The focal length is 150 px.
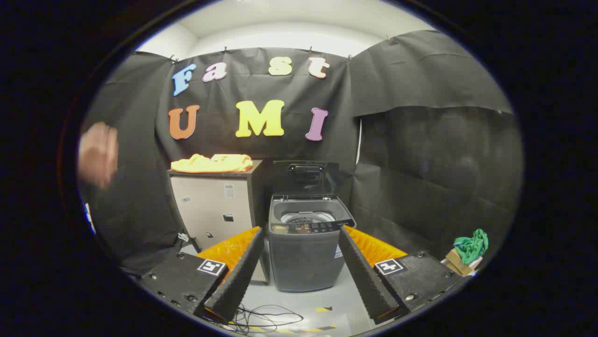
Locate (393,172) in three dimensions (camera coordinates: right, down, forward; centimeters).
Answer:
(56.9, 1.2, 82.7)

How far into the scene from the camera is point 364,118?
105.6 cm

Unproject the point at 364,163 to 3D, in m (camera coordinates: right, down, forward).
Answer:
(0.466, -0.059, 1.088)

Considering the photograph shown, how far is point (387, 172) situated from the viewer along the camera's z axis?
0.88 m

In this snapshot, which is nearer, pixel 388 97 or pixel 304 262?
pixel 304 262

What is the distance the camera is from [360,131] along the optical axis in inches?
44.42

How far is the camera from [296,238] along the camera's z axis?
0.50m

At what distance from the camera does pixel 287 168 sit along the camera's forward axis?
0.77 meters

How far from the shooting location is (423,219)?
585 mm

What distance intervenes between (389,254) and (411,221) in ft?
2.81

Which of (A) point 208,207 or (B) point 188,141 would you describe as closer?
(A) point 208,207

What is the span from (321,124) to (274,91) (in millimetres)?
489

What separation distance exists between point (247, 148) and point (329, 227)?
86.5 centimetres

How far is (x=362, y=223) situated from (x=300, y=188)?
64.7cm

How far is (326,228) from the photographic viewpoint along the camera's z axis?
1.780 feet

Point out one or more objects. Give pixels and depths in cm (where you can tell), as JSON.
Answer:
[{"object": "yellow garment", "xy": [212, 163], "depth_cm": 53.5}, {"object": "small cardboard box", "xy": [458, 262]}, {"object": "green cloth", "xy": [473, 245]}, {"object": "pale cabinet", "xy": [215, 213], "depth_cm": 50.7}, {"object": "lid", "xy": [306, 175], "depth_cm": 79.7}, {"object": "drum", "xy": [306, 217], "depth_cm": 76.4}]

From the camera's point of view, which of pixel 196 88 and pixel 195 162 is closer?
pixel 195 162

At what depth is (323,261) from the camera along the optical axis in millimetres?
541
